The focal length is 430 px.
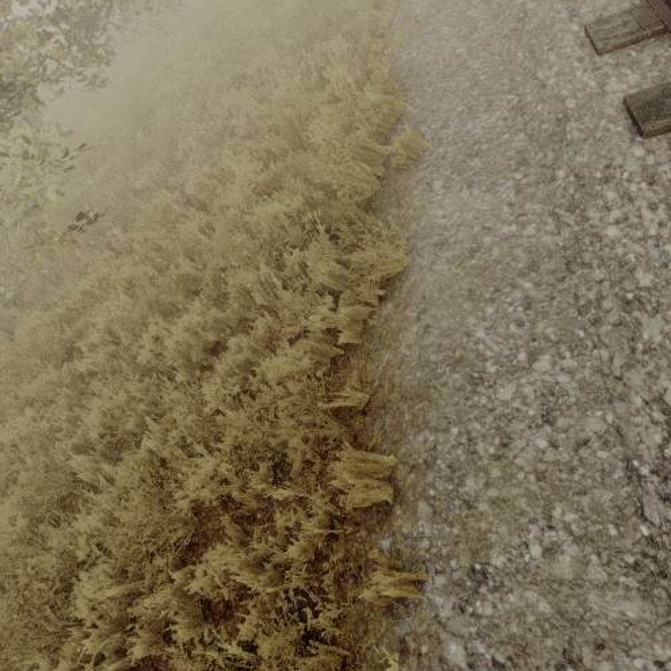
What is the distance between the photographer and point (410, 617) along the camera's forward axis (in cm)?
226

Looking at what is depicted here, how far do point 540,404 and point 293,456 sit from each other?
148cm

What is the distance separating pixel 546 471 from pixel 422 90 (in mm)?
3850

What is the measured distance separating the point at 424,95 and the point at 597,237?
2555 millimetres

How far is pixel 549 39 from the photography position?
12.3 ft

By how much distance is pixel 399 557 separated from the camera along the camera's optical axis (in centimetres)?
244

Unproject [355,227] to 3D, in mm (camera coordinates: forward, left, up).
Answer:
(3858, -168, 974)

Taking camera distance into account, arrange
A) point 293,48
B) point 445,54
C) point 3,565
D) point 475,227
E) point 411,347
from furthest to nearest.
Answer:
point 293,48, point 445,54, point 3,565, point 475,227, point 411,347

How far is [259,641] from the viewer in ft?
8.21

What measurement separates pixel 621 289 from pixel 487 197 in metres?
1.22

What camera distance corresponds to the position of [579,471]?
7.20 ft

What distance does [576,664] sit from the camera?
1866 millimetres

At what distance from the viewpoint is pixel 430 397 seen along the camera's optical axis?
2.72 metres

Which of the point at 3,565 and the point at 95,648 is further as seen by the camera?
the point at 3,565

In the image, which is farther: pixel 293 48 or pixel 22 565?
pixel 293 48

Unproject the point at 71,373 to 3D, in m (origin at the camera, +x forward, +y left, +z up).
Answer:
(5.00, 3.19, -0.45)

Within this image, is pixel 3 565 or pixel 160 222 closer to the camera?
pixel 3 565

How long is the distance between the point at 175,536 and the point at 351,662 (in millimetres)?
1410

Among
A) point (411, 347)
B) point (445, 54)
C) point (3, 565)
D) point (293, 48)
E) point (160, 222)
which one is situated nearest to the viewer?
point (411, 347)

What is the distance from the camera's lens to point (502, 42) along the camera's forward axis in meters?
4.21

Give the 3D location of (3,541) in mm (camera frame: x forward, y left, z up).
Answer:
(3455, 2757, -1702)

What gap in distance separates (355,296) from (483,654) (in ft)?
8.07

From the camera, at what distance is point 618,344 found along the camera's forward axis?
2359 millimetres
